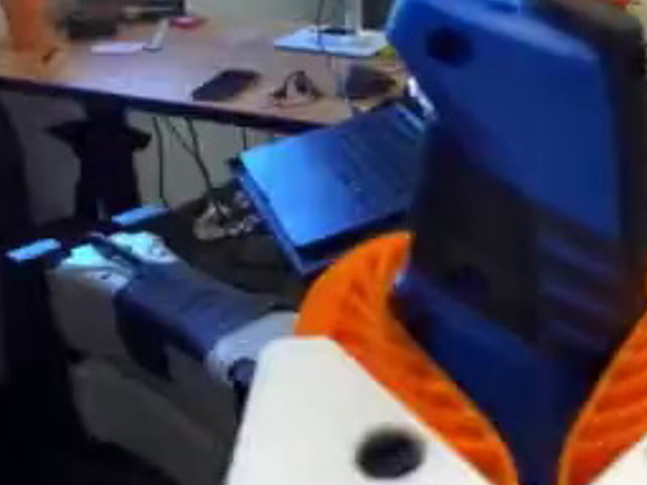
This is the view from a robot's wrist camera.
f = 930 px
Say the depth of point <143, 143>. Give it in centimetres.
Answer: I'd estimate 210.9 centimetres.
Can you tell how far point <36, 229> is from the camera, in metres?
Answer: It's 2.191 metres away.
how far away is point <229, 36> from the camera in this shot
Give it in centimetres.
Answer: About 222.4 centimetres.
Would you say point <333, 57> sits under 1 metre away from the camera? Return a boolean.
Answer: False
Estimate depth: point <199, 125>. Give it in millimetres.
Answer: Approximately 3241 millimetres.
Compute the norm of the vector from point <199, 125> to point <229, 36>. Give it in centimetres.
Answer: They're about 103.9 centimetres apart.
